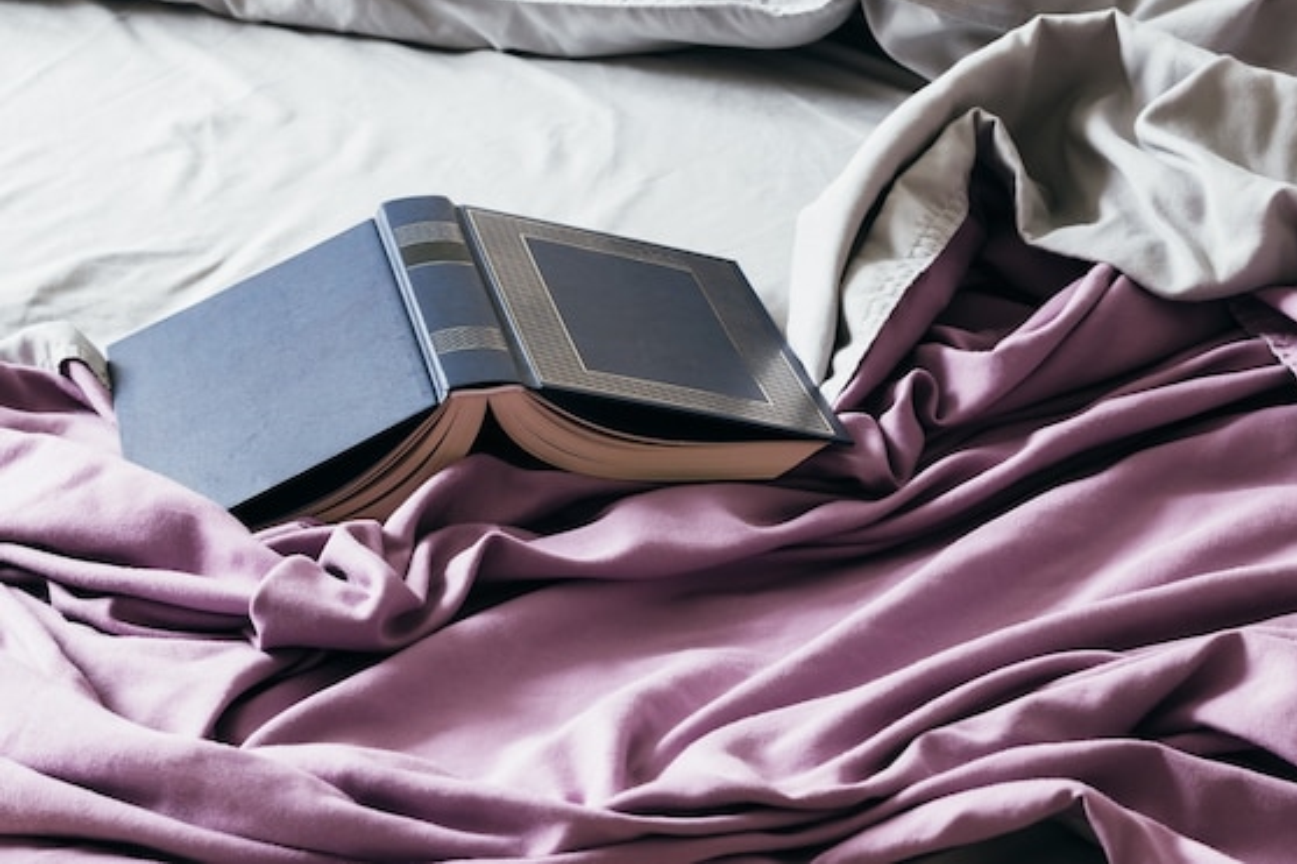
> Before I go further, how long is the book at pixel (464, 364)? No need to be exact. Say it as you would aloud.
Twenty-nine centimetres
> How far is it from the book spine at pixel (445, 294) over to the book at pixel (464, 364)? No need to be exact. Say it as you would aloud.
Five centimetres
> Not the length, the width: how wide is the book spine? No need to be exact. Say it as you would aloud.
Three centimetres
